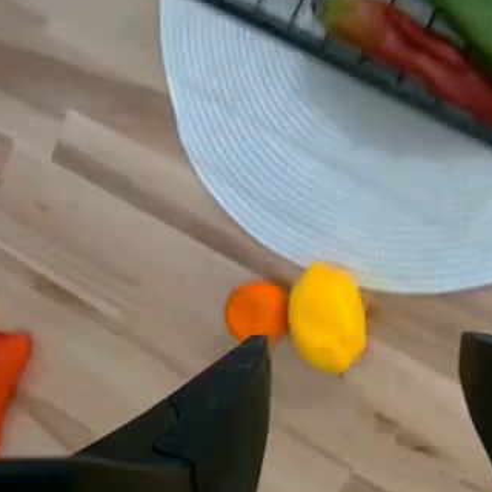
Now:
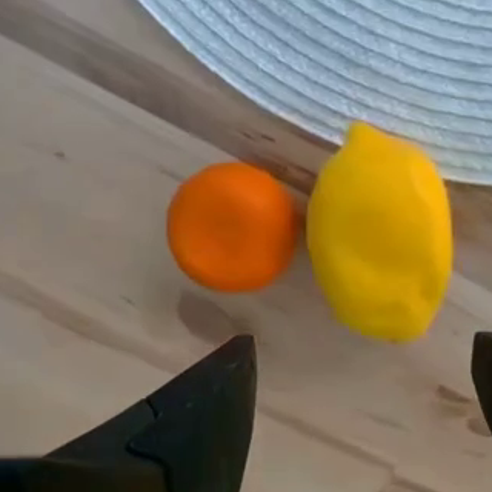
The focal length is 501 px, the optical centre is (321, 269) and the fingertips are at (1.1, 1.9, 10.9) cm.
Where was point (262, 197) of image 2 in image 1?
[269, 297]
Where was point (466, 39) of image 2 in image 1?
[374, 219]
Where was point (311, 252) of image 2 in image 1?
[289, 323]
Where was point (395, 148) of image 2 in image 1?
[332, 270]
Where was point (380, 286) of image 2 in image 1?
[319, 337]
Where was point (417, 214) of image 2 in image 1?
[335, 301]
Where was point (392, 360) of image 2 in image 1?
[348, 394]
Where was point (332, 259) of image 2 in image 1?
[297, 324]
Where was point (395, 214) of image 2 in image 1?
[325, 301]
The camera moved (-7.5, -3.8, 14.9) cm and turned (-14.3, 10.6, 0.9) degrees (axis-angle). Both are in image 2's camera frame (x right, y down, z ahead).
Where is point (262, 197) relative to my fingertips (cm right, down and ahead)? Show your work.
Same point in image 1: (269, 297)
Lens distortion: small
Without the rotation = (269, 297) rotated by (14.3, -10.6, -0.9) degrees = (170, 171)
Parallax in x = 170 - 262 = -92 px
Pixels from centre = 170 - 321 = -151 px
Depth = (focal length * move right - pixels from centre * move ahead) / parallax = (501 * (-7.5) - (-151) * 14.9) / (-92) = (-3757.5 - (-2249.9)) / (-92) = -1507.6 / (-92) = 16.4 cm
Right of the camera = (x - centre x) * depth / focal length = (262 - 321) * 16.4 / 501 = -1.9 cm
Down from the camera = (y - centre y) * depth / focal length = (197 - 269) * 16.4 / 501 = -2.4 cm
From the fingertips = (right, down, depth) - fingertips = (-1.9, -2.4, 16.4) - (1.1, 1.9, 10.9) = (-3.0, -4.3, 5.5) cm
Between the fingers? no
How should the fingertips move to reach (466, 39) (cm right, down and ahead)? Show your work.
Same point in image 1: (374, 219)
Lens distortion: small
Without the rotation = (374, 219) rotated by (14.3, -10.6, -0.9) degrees = (279, 86)
Parallax in x = 279 - 466 = -187 px
Pixels from centre = 279 - 321 = -42 px
Depth = (focal length * move right - pixels from centre * move ahead) / parallax = (501 * (-7.5) - (-42) * 14.9) / (-187) = (-3757.5 - (-625.8)) / (-187) = -3131.7 / (-187) = 16.7 cm
Right of the camera = (x - centre x) * depth / focal length = (466 - 321) * 16.7 / 501 = 4.8 cm
Down from the camera = (y - centre y) * depth / focal length = (39 - 269) * 16.7 / 501 = -7.7 cm
From the fingertips = (right, down, depth) - fingertips = (4.8, -7.7, 16.7) - (1.1, 1.9, 10.9) = (3.7, -9.6, 5.8) cm
Between the fingers? no
